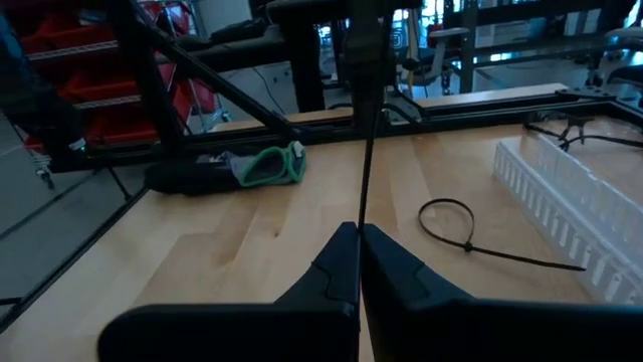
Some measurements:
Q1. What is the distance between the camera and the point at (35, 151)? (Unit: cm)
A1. 241.7 cm

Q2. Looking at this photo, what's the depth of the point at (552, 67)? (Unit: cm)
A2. 271.0 cm

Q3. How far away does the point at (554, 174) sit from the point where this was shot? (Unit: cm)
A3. 35.8 cm

